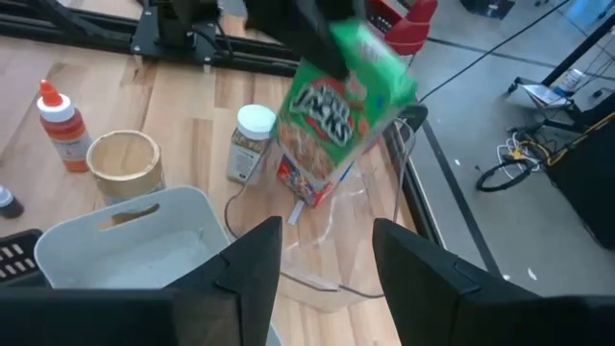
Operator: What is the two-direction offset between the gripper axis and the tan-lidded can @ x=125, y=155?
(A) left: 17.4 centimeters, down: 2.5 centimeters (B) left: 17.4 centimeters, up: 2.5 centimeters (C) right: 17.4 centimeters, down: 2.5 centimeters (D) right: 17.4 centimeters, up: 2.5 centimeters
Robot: A
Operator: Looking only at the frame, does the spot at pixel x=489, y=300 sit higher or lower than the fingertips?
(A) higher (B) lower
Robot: B
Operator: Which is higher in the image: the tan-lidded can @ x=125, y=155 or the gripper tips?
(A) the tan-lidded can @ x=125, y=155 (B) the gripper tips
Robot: A
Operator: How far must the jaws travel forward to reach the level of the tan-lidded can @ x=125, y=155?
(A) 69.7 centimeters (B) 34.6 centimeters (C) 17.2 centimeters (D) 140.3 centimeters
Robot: C
